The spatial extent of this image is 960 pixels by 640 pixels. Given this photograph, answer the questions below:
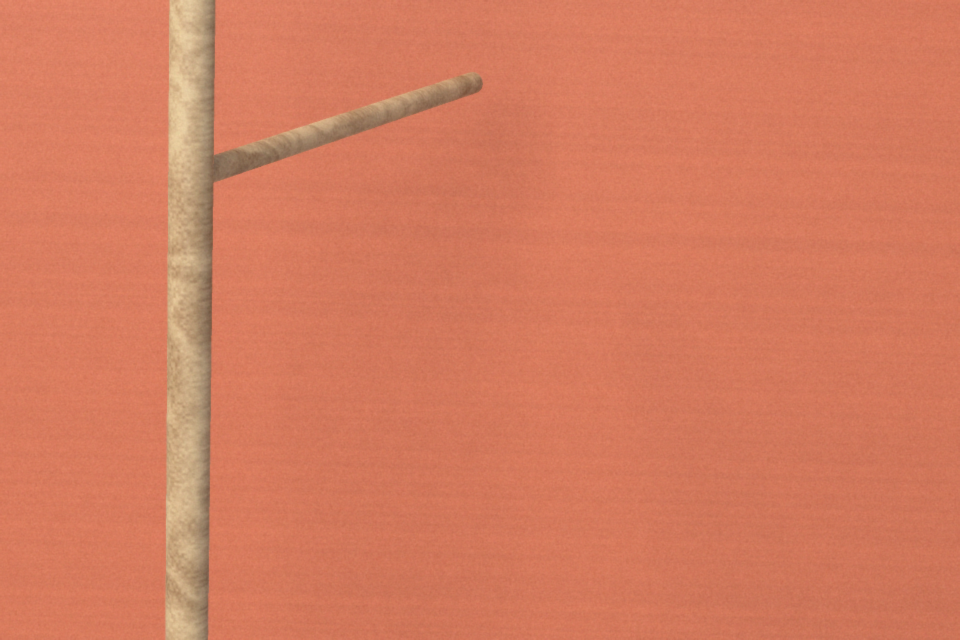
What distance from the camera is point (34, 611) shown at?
33.36 inches

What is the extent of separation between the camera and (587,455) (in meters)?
0.837

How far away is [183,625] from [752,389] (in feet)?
0.928

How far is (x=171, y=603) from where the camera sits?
2.029 ft

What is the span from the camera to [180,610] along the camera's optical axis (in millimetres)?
618

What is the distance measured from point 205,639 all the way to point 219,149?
0.231 meters

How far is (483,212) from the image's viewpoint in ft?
2.661

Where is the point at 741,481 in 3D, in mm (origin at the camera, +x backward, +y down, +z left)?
(-841, 59, -95)

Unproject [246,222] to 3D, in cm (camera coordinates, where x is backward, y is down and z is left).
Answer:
(-81.0, -3.4, 8.2)

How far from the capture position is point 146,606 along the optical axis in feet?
2.782

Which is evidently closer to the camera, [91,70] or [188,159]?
[188,159]

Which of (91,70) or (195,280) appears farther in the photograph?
(91,70)

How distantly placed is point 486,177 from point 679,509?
0.143 m

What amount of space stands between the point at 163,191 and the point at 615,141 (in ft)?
0.520

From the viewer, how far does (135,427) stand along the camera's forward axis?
82.9 centimetres

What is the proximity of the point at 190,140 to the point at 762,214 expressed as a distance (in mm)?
289

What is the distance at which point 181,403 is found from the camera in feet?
1.975

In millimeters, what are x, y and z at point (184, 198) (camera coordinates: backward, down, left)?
(-587, -31, 75)

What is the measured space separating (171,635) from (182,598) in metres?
0.012

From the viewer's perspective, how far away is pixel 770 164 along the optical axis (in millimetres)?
809

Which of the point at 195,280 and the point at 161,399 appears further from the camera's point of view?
the point at 161,399
